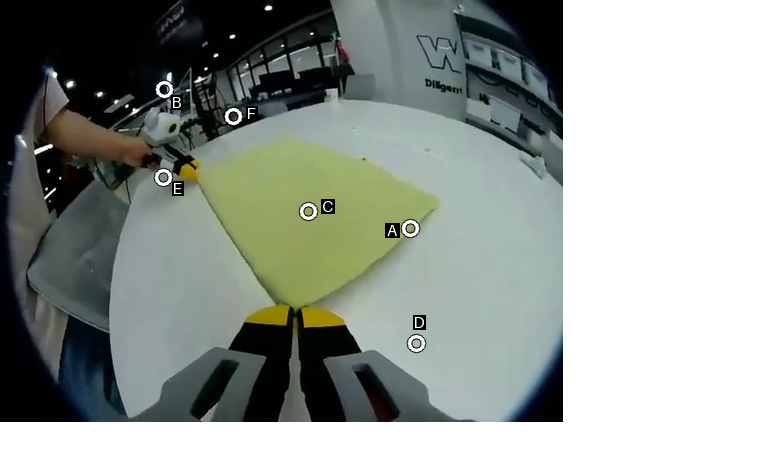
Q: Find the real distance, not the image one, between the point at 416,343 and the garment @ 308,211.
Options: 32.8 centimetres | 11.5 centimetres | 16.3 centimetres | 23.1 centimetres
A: 16.3 centimetres
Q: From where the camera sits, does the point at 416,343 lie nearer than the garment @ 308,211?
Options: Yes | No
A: Yes
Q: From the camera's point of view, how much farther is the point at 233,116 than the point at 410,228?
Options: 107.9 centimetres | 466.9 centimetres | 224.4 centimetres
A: 466.9 centimetres
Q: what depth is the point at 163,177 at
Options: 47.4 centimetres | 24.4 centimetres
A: 47.4 centimetres
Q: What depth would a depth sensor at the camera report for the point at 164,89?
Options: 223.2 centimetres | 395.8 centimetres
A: 395.8 centimetres
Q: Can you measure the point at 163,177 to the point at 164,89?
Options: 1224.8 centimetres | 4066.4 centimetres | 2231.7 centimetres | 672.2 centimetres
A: 672.2 centimetres
